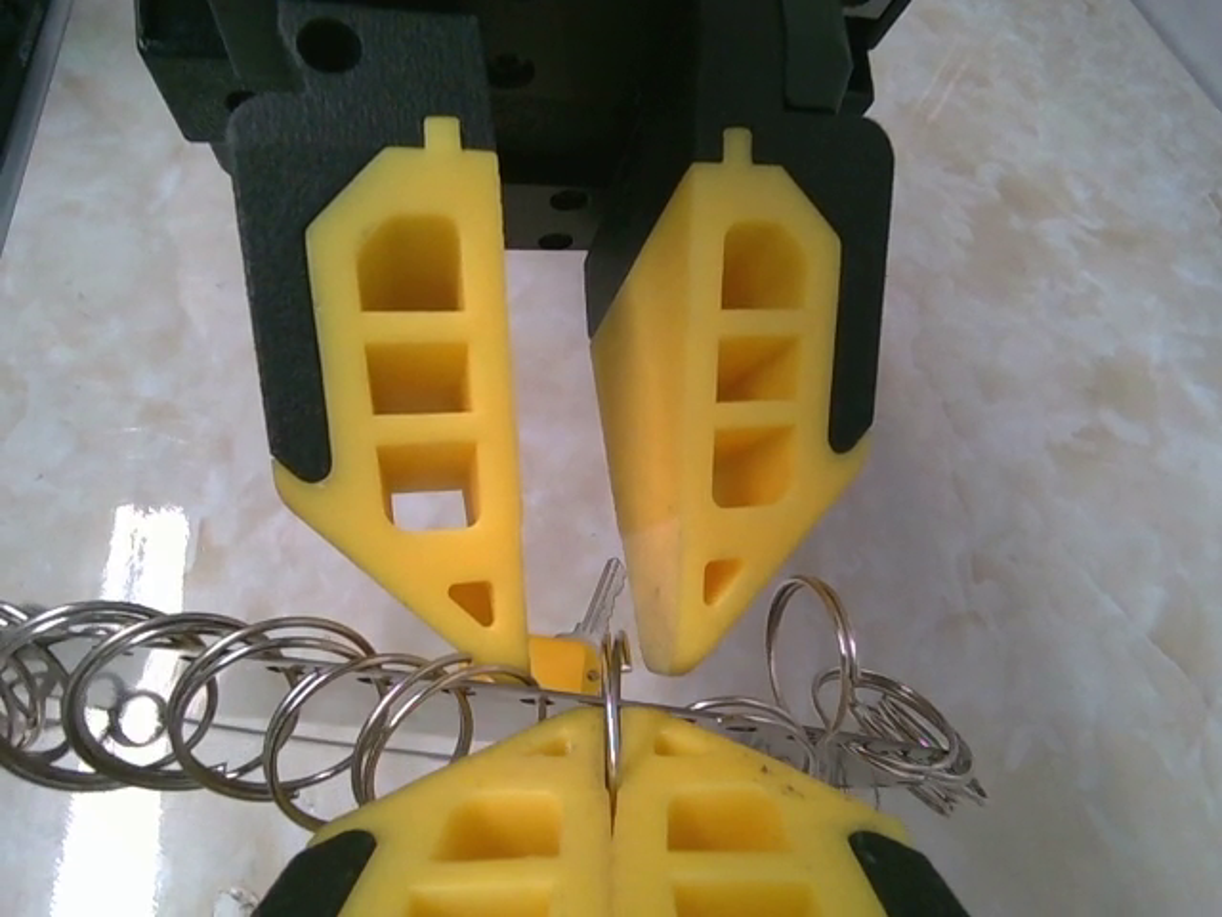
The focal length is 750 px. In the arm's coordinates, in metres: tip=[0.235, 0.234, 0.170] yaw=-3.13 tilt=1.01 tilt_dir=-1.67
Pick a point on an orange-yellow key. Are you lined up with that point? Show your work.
Orange-yellow key: pixel (560, 663)
Spot straight below the gripper: (524, 855)
Offset right in the image ~ 0.008 m
Offset up in the image ~ 0.056 m
Image right, in the arm's axes = (cos(yaw), sin(yaw)) = (cos(-3.13), sin(-3.13)) = (-1.000, -0.012)
Image up, in the arm's axes = (-sin(yaw), cos(yaw)) = (0.012, -1.000)
Move = offset right * image right + offset up * image up = 0.008 * (-1.000, -0.012) + 0.056 * (0.012, -1.000) = (-0.007, -0.056) m
Target = tip + move = (0.235, 0.234) + (-0.007, -0.056) = (0.228, 0.178) m
Length of the move = sqrt((-0.007)**2 + (-0.056)**2) = 0.056 m
Lined up (within 0.02 m)? 0.056 >= 0.02, so no
